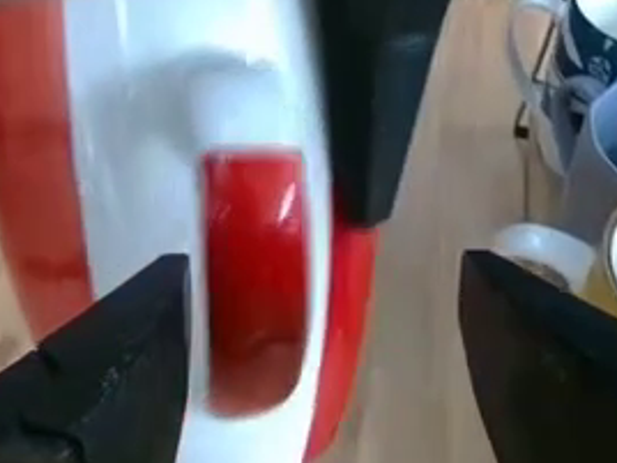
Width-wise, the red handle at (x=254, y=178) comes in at 0.6 in.
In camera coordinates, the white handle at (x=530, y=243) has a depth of 11.1 in.
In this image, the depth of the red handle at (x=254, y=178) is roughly 4.0 in.
